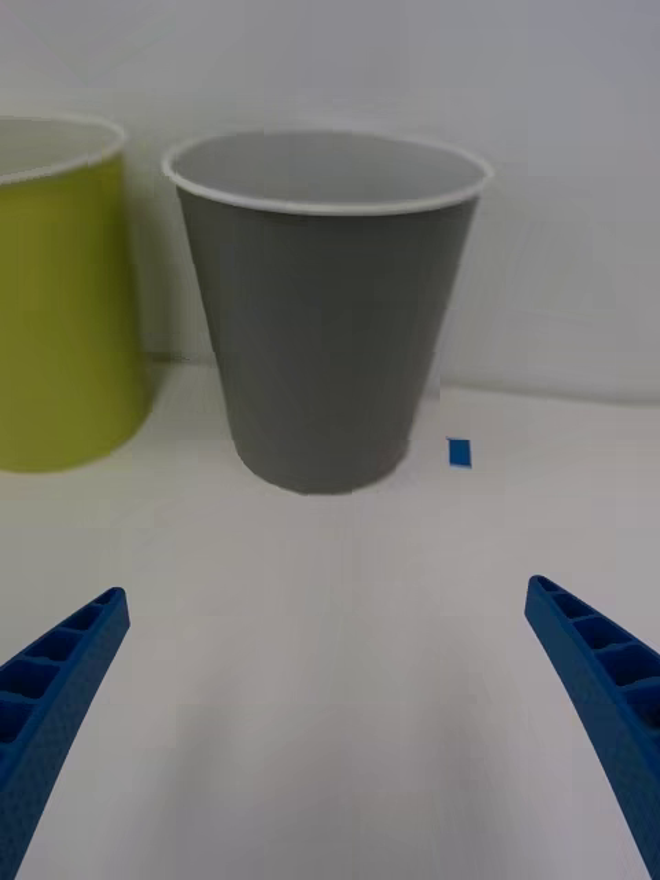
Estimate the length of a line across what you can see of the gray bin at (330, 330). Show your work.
True size ≈ 27.9 cm
Opposite edges: (327, 131), (327, 494)
Apparent size = 494 - 131 = 363 px
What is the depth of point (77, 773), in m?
0.270
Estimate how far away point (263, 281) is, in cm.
30.6
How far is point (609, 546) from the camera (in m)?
0.397
